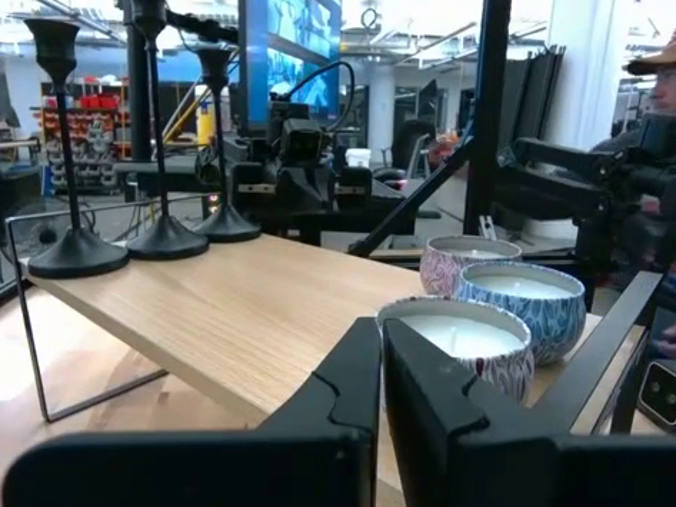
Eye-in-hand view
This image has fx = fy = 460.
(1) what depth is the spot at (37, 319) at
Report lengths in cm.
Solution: 48.8
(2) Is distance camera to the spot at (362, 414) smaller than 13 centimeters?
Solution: Yes.
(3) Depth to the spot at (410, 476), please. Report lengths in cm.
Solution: 8.1
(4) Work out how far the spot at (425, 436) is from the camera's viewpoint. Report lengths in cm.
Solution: 7.2
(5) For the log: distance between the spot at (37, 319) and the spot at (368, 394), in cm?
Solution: 53.1
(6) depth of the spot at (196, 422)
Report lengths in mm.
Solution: 343
